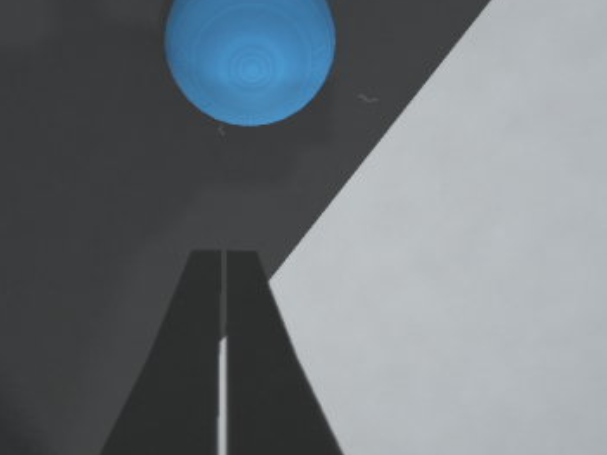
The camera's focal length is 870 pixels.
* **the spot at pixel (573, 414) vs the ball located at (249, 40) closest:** The ball located at (249, 40).
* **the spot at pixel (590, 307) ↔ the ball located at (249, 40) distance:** 116.0 cm.
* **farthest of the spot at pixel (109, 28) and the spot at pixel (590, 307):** The spot at pixel (590, 307).
